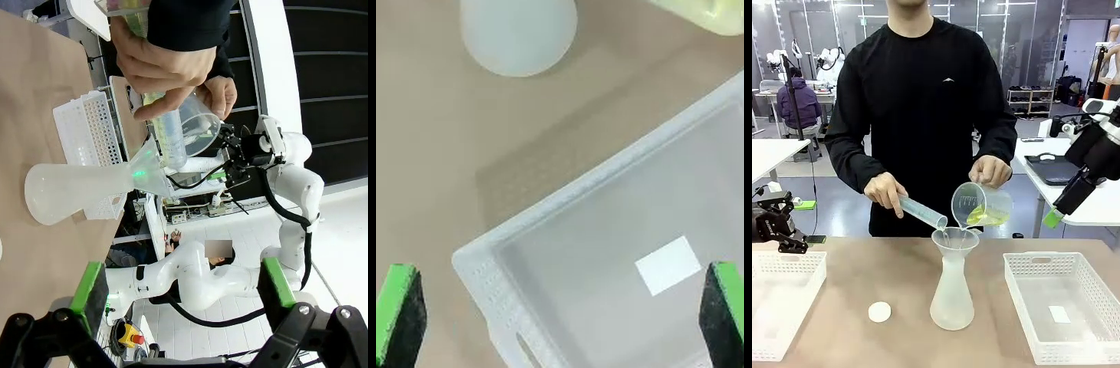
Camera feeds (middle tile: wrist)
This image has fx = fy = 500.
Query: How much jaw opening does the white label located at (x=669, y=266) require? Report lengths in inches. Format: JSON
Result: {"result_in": 2.0}
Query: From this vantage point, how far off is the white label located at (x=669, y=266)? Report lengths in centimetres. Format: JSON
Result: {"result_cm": 42.6}
